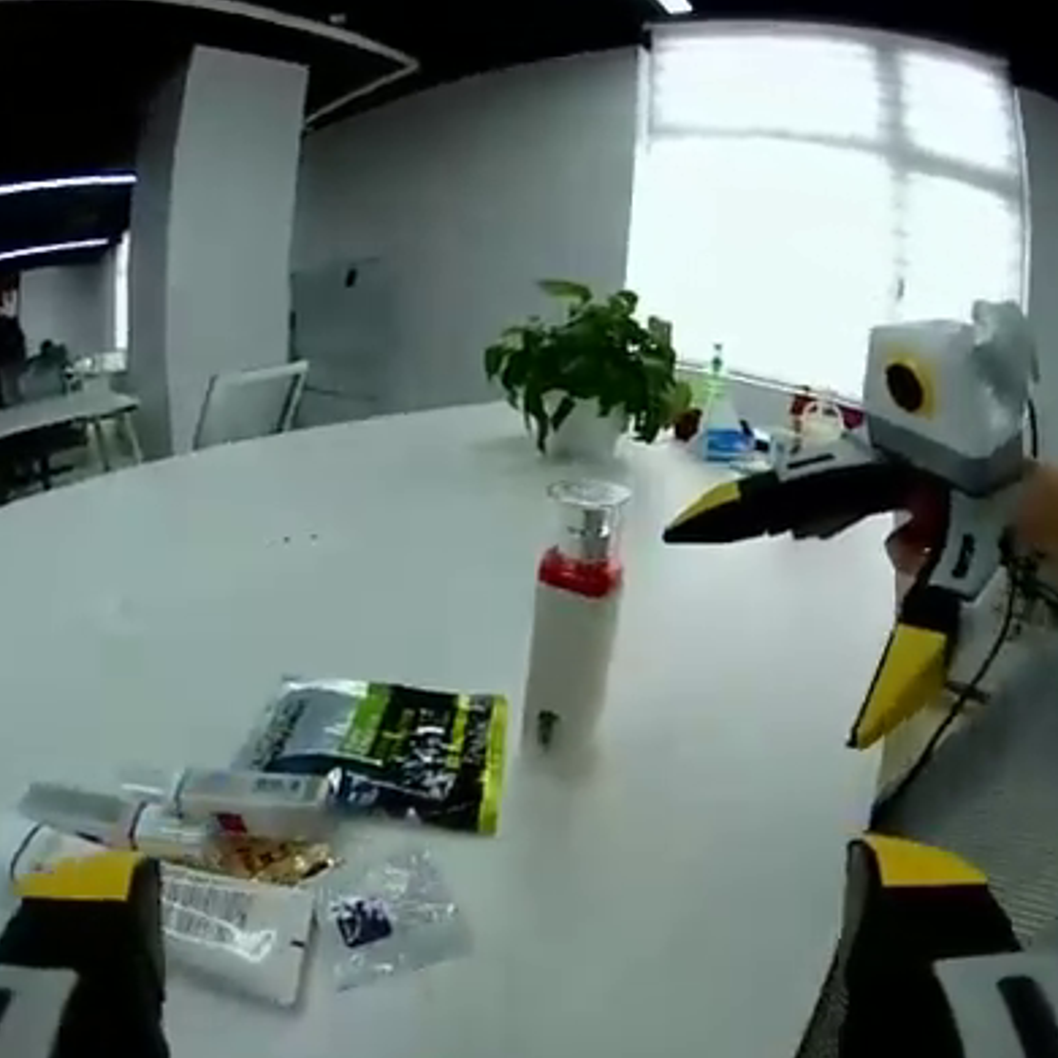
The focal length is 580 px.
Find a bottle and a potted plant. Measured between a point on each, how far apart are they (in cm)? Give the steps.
Bottle: at (579, 592), depth ≈ 27.9 cm
Potted plant: at (590, 375), depth ≈ 93.3 cm
Difference across the image ≈ 38.6 cm
Depth difference = 93.3 - 27.9 = 65.4 cm
Distance = √(difference across the image² + depth difference²) = √(38.6² + 65.4²) = 75.9 cm
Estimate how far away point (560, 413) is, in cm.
100.9
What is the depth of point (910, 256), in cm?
158.2
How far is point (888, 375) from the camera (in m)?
0.196
